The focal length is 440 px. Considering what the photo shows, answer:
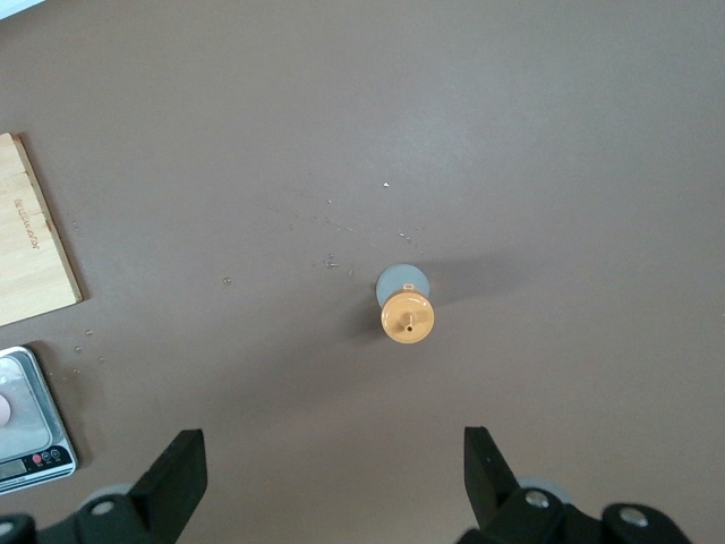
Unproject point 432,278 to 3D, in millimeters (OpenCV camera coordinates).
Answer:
(90, 6, 592)

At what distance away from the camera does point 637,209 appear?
0.56 meters

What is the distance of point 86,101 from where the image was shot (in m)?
0.58

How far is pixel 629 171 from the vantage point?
55.9 centimetres

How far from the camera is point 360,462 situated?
63.7 cm

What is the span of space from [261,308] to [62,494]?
1.430 ft

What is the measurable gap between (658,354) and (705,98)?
333mm

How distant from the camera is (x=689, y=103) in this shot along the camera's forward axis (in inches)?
21.38

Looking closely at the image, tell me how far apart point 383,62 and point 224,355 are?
1.472 ft

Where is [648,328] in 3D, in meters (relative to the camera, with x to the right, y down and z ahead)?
(0.383, 0.073, 0.587)

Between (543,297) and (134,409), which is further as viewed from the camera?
(134,409)

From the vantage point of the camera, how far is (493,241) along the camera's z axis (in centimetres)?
58.1

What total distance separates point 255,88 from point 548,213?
1.363ft

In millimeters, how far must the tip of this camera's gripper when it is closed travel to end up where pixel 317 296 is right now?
444

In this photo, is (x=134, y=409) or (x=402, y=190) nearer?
(x=402, y=190)

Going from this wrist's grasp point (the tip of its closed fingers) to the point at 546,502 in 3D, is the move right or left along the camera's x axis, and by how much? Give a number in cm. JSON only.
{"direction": "right", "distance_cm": 5.3}

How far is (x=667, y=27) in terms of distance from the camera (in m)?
0.53

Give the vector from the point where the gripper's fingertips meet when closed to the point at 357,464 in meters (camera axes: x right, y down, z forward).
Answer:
(0.000, 0.218, 0.473)

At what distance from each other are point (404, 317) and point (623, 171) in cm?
36.5

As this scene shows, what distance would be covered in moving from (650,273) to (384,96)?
0.42m

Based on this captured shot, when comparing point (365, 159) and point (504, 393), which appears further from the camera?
point (504, 393)

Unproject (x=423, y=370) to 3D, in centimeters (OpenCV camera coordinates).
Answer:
(8.1, 13.4, 61.1)

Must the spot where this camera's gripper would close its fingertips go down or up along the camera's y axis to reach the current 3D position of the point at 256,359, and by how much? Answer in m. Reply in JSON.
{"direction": "down", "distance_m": 0.062}

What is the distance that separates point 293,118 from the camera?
0.57 m

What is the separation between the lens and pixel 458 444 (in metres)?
0.62
